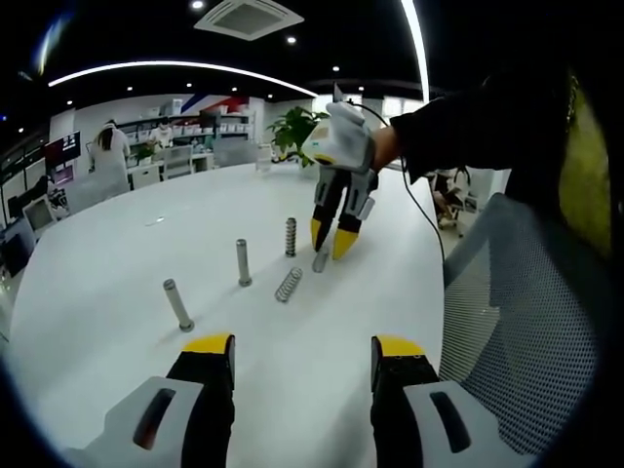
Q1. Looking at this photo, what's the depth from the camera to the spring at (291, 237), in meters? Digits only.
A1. 0.293

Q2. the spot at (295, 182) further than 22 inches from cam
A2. yes

